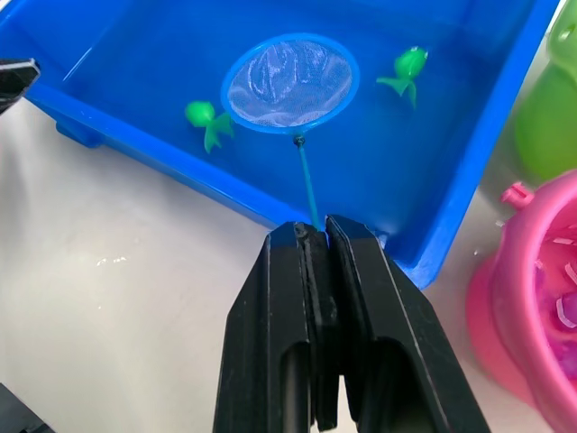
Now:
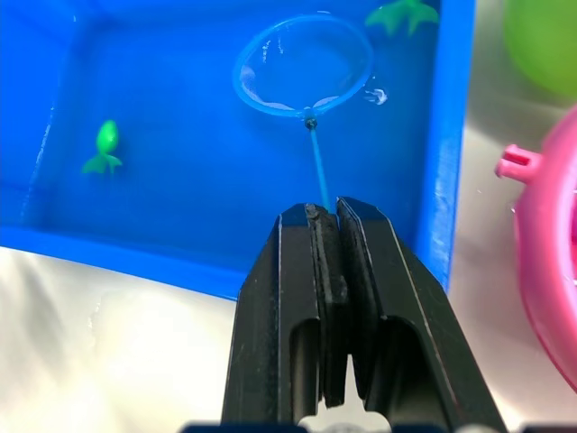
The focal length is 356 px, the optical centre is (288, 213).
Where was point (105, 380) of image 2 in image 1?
[86, 257]
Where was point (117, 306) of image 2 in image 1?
[123, 199]
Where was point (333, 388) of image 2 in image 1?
on the gripper
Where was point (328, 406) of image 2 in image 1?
on the gripper
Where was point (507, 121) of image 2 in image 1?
[494, 185]
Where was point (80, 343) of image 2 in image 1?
[74, 218]
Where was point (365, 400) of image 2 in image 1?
on the gripper
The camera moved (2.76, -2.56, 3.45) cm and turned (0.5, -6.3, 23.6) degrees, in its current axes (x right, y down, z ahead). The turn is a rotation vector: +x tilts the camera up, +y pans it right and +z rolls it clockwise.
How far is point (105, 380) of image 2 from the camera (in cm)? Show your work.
Match in image 1: (86, 257)
Lens distortion: small
Corrected for the turn = (86, 257) rotated by (-0.5, 6.3, -23.6) degrees = (166, 324)
Shift in x = 166 - 105 = 61 px
Pixels from centre = 166 - 288 = -122 px
Depth = (focal length × move right - pixels from centre × move ahead) / shift = (356 × 2.76 - (-122) × 3.45) / 61 = (982.56 - (-420.9)) / 61 = 1403.46 / 61 = 23.0 cm
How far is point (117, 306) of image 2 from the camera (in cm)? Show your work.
Match in image 1: (123, 199)
Lens distortion: small
Corrected for the turn = (123, 199) rotated by (-0.5, 6.3, -23.6) degrees = (176, 259)
Shift in x = 176 - 117 = 59 px
Pixels from centre = 176 - 288 = -112 px
Depth = (focal length × move right - pixels from centre × move ahead) / shift = (356 × 2.76 - (-112) × 3.45) / 59 = (982.56 - (-386.4)) / 59 = 1368.96 / 59 = 23.2 cm
